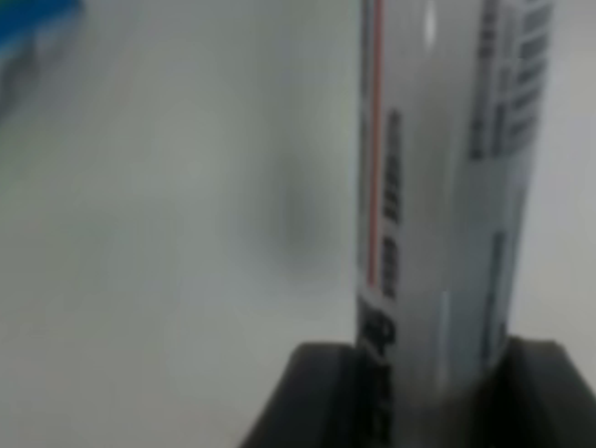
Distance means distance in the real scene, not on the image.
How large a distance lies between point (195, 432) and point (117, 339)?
28mm

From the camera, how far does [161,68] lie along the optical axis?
226 mm

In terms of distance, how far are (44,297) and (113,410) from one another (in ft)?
0.102

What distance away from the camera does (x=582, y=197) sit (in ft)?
0.689

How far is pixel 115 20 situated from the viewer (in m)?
0.224

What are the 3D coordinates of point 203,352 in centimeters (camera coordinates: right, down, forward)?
(-2.1, 2.8, 25.2)

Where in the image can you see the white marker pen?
(441, 73)

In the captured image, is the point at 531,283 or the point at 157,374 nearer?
the point at 531,283

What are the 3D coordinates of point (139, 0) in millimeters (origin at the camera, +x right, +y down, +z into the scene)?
(-31, -44, 221)

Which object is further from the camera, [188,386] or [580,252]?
[188,386]

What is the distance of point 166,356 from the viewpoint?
25.6cm

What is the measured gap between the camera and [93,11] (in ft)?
0.738

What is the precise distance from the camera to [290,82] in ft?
0.717

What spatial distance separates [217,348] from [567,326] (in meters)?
0.077

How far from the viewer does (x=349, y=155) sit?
0.726 feet

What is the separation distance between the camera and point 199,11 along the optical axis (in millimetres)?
218

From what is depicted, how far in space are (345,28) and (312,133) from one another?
0.023 m
